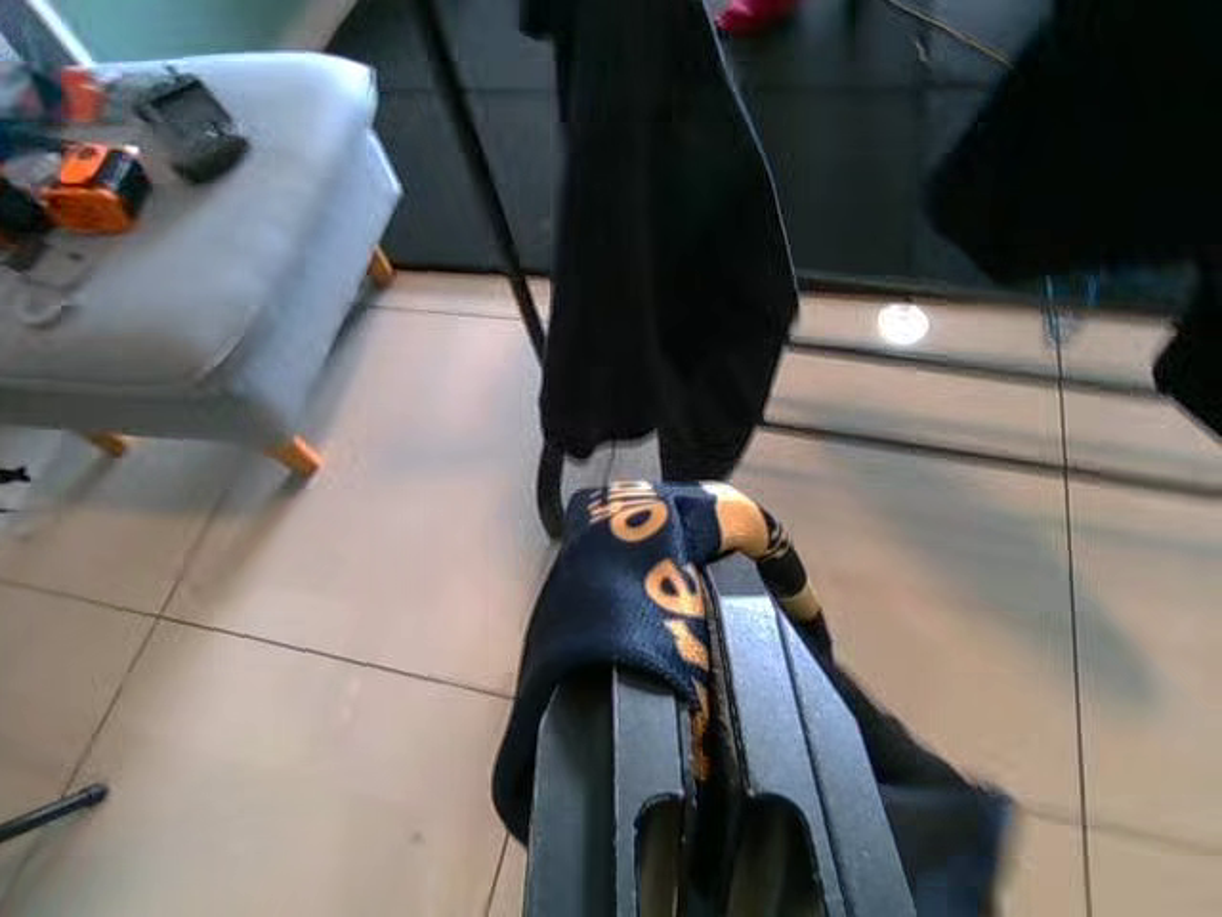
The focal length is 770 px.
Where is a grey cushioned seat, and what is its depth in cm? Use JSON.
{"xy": [210, 251], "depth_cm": 82.0}
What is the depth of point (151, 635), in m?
0.989
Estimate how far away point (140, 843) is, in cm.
85.6
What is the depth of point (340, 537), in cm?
101.6
